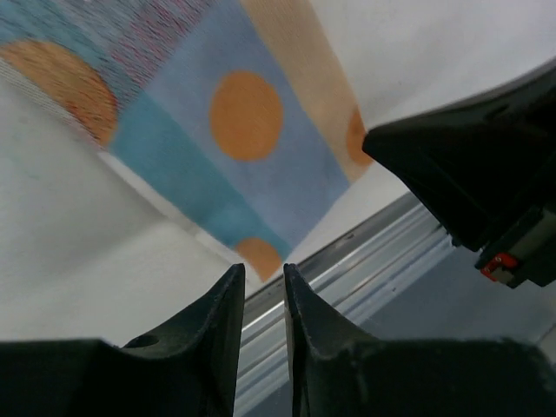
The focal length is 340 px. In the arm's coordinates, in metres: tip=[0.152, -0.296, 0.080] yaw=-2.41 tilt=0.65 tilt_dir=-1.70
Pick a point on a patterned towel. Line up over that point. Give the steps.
Patterned towel: pixel (234, 130)
Going straight down, the gripper lands at: (210, 209)
Gap right in the image ≈ 0.017 m
Gap up in the image ≈ 0.045 m
Image right, in the arm's axes = (cos(yaw), sin(yaw)) = (cos(-2.41), sin(-2.41)) = (-0.744, -0.668)
Image up, in the arm's axes = (-sin(yaw), cos(yaw)) = (0.668, -0.744)
Move = gap right · image right + gap up · image up = 0.017 · (-0.744, -0.668) + 0.045 · (0.668, -0.744) = (0.017, -0.045) m
Target = tip + move = (0.152, -0.296) + (0.017, -0.045) = (0.169, -0.341) m
Length of the move = √(0.017² + (-0.045)²) = 0.048 m
Lined up before moving (within 0.02 m)? 0.048 ≥ 0.02, so no
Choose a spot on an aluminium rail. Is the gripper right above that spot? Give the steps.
Aluminium rail: pixel (365, 261)
Going straight down, the gripper lands at: (210, 209)
Gap right in the image ≈ 0.139 m
Gap up in the image ≈ -0.083 m
Image right, in the arm's axes = (cos(yaw), sin(yaw)) = (cos(-2.41), sin(-2.41)) = (-0.744, -0.668)
Image up, in the arm's axes = (-sin(yaw), cos(yaw)) = (0.668, -0.744)
Move = gap right · image right + gap up · image up = 0.139 · (-0.744, -0.668) + (-0.083) · (0.668, -0.744) = (-0.159, -0.031) m
Target = tip + move = (0.152, -0.296) + (-0.159, -0.031) = (-0.007, -0.327) m
Length of the move = √((-0.159)² + (-0.031)²) = 0.162 m
Lined up (within 0.02 m)? 0.162 ≥ 0.02, so no
